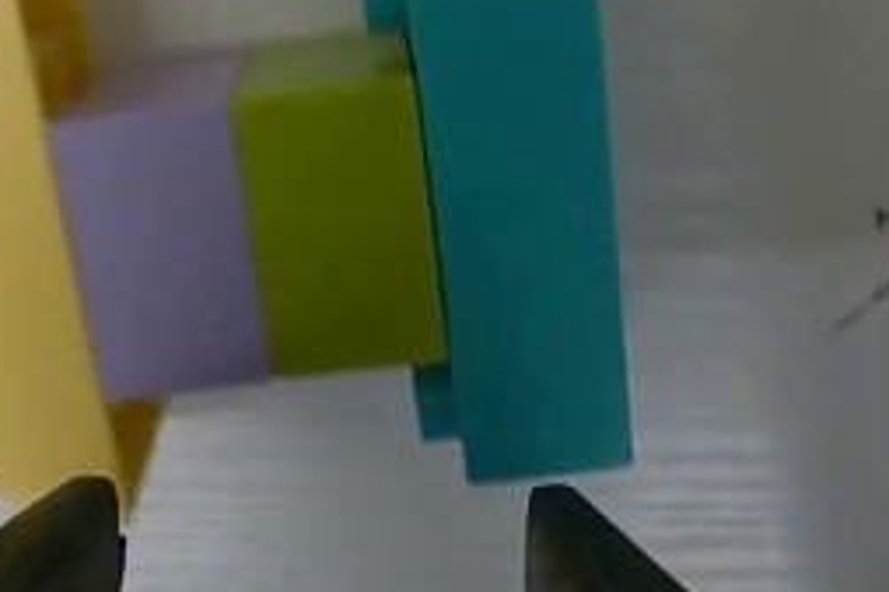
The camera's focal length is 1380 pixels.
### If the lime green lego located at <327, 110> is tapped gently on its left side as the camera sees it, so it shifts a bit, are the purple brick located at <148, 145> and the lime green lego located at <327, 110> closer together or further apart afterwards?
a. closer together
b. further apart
b

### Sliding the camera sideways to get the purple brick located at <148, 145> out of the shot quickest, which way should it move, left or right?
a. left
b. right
b

